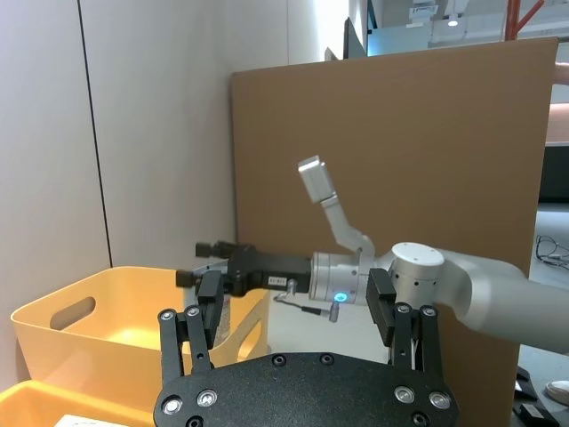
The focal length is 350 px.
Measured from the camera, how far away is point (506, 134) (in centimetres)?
70.8

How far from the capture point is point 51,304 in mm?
484

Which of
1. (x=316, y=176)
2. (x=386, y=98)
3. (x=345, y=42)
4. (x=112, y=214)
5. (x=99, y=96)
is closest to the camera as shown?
(x=316, y=176)

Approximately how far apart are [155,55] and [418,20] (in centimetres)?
399.7

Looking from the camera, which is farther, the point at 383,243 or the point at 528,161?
the point at 383,243

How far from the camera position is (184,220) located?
788mm

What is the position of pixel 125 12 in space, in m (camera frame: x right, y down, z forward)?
(-0.267, -0.342, 0.585)

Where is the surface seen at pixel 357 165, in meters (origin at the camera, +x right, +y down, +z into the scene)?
(0.178, -0.118, 0.841)

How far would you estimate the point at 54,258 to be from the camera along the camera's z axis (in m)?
0.50

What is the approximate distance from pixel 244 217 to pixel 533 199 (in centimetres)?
68.3

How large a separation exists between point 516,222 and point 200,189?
703 mm

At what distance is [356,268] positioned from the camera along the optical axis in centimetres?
38.9

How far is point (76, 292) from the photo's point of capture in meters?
0.53

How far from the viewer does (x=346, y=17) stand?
7.783 feet

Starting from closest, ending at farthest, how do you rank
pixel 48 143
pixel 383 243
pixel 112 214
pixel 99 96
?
1. pixel 48 143
2. pixel 99 96
3. pixel 112 214
4. pixel 383 243

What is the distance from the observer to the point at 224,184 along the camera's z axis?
0.95 meters

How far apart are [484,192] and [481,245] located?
0.12 meters

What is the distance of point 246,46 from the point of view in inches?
39.66

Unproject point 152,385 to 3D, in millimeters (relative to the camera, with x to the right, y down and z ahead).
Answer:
(-140, 182, 371)

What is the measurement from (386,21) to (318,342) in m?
4.22

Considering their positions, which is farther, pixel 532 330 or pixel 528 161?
pixel 528 161

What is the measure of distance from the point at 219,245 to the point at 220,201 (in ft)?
1.63

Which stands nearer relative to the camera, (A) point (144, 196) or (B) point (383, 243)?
(A) point (144, 196)
